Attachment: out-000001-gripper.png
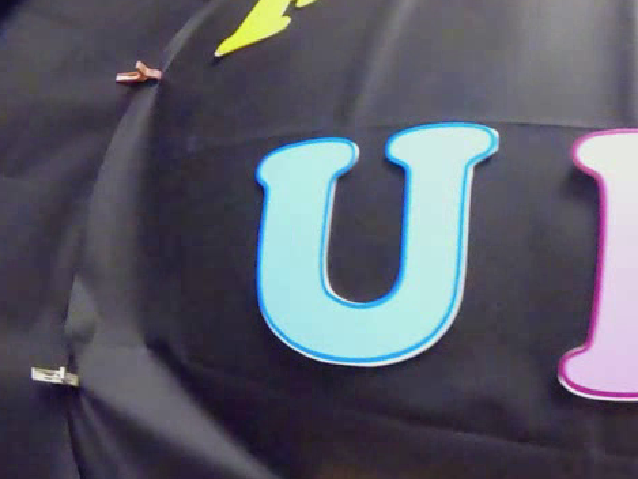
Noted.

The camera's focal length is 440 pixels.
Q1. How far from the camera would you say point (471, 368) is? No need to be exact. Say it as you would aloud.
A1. forty-one centimetres

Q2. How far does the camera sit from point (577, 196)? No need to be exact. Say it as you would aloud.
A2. thirty-eight centimetres

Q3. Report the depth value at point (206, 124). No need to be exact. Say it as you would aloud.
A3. eighty-one centimetres

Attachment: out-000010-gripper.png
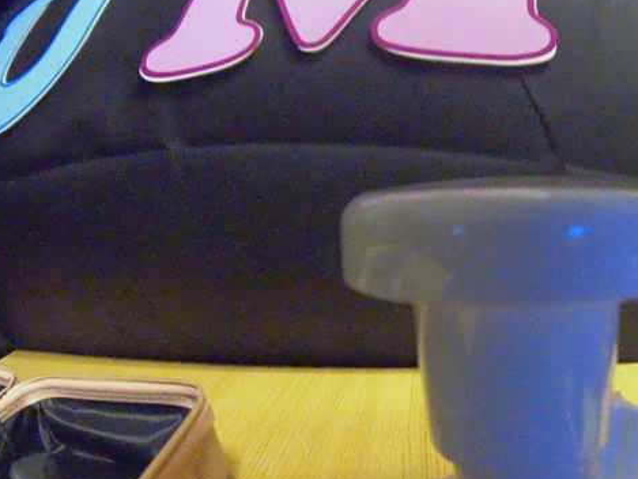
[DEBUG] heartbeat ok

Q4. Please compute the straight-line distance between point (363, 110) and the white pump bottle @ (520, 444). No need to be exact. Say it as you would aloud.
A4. thirty-four centimetres

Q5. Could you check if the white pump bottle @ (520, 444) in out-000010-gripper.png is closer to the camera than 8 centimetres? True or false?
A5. true

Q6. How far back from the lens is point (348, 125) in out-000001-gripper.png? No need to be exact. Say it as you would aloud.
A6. fifty-eight centimetres

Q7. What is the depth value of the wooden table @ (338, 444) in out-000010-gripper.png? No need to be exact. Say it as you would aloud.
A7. thirty-one centimetres

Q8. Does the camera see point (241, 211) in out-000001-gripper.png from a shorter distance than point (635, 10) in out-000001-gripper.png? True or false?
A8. false

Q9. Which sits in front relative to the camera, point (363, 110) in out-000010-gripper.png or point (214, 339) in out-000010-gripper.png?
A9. point (363, 110) in out-000010-gripper.png

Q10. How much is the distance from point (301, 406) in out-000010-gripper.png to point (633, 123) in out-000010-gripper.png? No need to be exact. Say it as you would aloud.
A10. forty-one centimetres

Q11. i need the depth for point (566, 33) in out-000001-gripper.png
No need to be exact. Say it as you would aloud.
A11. forty-four centimetres

